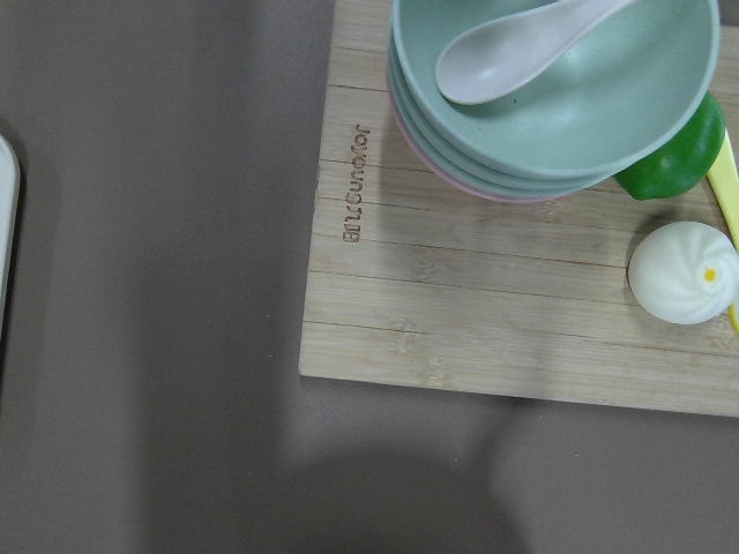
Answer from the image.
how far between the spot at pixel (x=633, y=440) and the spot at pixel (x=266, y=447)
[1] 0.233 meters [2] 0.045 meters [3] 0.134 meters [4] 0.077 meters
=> 1
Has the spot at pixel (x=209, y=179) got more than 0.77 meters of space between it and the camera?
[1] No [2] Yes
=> 1
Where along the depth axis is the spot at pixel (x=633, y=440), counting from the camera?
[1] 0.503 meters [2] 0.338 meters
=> 2
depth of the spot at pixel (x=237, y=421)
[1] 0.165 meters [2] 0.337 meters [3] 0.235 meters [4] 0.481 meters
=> 2
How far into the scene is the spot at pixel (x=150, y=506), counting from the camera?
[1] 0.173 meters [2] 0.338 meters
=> 2
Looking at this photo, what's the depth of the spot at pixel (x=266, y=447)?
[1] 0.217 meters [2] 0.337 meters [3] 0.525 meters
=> 2
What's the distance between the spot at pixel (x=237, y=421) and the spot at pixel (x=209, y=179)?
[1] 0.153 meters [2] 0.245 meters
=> 1
